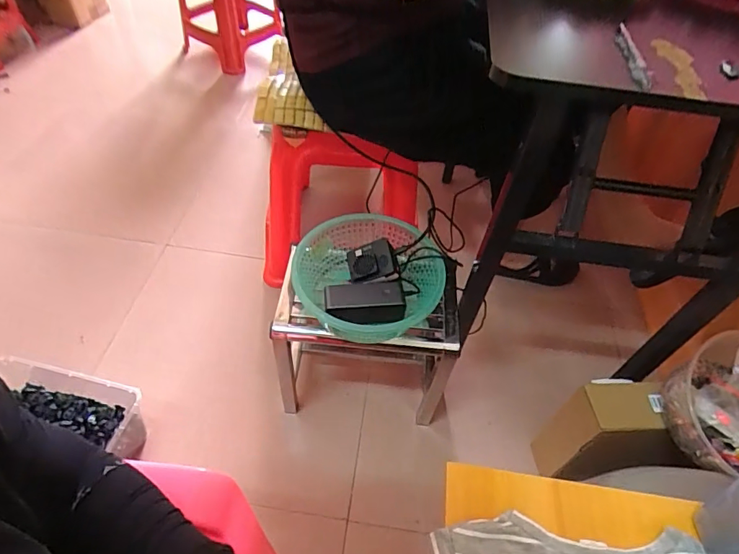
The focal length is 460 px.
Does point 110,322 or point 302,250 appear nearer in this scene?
point 302,250

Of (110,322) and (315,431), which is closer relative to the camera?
(315,431)

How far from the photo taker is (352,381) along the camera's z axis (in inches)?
42.12

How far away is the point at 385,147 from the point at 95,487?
717 millimetres

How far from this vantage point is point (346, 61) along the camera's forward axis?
72.4 cm

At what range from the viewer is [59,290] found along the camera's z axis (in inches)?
46.88

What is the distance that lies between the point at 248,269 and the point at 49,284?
498mm

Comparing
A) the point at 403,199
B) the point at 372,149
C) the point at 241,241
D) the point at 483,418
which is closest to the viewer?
the point at 372,149

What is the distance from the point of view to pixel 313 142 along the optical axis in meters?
0.934

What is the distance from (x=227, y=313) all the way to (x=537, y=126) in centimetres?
93.6

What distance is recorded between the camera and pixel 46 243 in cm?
126.8

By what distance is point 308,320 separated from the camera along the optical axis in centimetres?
81.1

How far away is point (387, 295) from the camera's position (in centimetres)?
76.5

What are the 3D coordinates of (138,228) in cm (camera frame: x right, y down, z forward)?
(-91.4, -19.3, 183.2)

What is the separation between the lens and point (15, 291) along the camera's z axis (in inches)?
46.01

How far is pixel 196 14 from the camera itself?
190.7cm

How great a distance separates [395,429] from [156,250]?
32.10 inches

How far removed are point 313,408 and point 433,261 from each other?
45.6 centimetres

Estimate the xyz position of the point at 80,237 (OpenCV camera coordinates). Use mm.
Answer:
(-809, -112, 1295)

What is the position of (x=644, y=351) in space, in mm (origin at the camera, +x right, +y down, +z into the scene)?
(490, 133, 824)

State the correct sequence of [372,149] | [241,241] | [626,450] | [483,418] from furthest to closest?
[241,241]
[483,418]
[372,149]
[626,450]

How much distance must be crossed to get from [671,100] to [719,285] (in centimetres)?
35.4

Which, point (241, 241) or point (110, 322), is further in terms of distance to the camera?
point (241, 241)
